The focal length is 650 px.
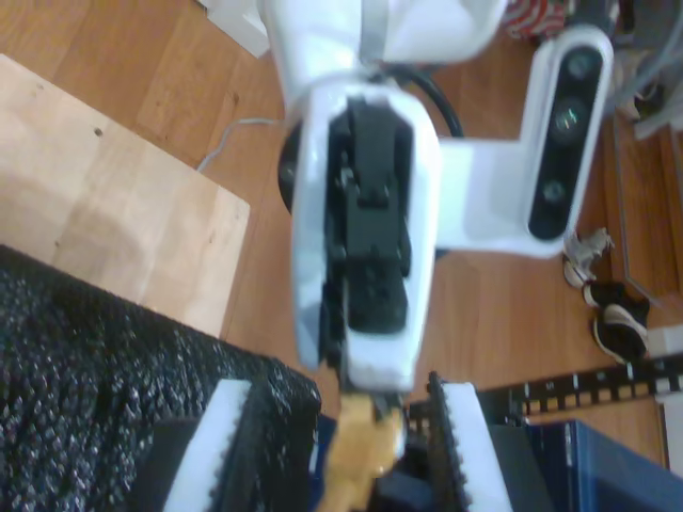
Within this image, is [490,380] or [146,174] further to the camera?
[490,380]

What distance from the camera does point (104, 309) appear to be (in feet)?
1.616

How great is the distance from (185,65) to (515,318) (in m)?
1.555

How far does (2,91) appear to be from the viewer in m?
0.594

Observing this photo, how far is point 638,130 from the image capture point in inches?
151.33

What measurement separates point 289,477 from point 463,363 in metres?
1.743

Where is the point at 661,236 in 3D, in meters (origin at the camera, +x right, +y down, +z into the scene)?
(1.710, -0.097, 3.594)

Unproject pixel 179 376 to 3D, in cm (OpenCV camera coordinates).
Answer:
(-13.6, 9.8, 52.3)

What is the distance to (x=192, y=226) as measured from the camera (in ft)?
2.281

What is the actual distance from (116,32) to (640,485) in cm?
161.5

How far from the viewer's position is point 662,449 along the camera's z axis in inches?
126.33

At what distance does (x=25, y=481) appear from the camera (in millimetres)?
425

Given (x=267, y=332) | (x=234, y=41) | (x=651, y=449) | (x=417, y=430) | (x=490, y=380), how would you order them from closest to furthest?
1. (x=417, y=430)
2. (x=267, y=332)
3. (x=234, y=41)
4. (x=490, y=380)
5. (x=651, y=449)

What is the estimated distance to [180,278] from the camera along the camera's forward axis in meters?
0.662

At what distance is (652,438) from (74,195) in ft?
10.572

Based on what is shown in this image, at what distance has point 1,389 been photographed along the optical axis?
16.84 inches

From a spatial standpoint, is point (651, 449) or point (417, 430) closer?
point (417, 430)

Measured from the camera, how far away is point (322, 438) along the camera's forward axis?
0.640 metres

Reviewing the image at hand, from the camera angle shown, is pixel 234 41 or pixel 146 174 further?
pixel 234 41

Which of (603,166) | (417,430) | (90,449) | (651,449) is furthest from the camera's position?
(603,166)

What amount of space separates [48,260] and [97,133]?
14.8 cm

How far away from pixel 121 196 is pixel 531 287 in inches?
91.41

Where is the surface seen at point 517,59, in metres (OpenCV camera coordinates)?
(0.834, -0.970, 3.254)
